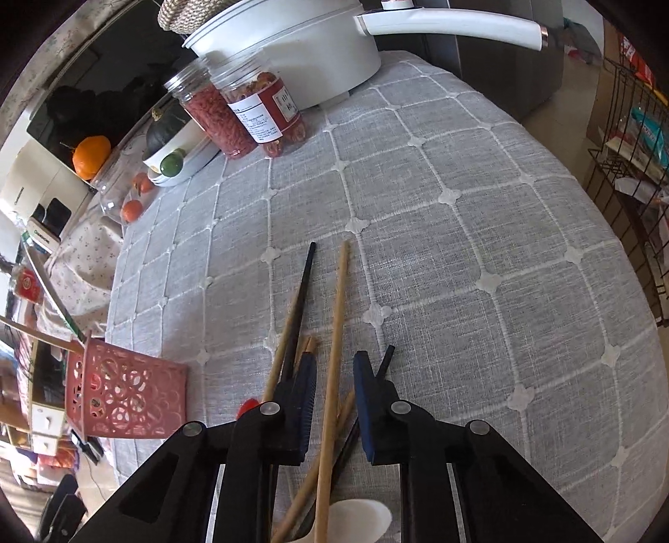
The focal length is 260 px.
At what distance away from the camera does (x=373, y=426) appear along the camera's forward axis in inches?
2.89

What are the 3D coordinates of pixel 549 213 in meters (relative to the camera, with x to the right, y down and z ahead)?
(0.149, -0.056, 0.128)

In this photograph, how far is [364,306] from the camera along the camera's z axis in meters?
0.16

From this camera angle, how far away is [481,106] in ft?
0.58

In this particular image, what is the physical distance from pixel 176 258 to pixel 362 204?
0.21 m

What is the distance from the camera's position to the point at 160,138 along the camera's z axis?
0.823ft

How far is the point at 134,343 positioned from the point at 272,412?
27.1 cm

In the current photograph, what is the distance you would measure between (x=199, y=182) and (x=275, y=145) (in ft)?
0.46

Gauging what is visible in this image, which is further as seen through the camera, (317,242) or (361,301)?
(317,242)

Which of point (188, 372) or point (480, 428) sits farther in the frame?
point (188, 372)

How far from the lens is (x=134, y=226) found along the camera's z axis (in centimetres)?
34.3

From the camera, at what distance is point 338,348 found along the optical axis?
149 millimetres

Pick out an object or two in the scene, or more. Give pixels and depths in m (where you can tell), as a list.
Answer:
- long handle [456,24]
- wire rack [627,175]
- wooden chopstick [336,330]: 0.154 m

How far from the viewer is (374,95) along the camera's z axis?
23.5 cm

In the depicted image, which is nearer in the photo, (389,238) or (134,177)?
(389,238)

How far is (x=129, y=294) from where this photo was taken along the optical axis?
0.890 feet

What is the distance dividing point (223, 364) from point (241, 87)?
0.24 m

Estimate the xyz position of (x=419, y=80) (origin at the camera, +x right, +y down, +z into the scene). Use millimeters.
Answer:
(101, -261, 221)
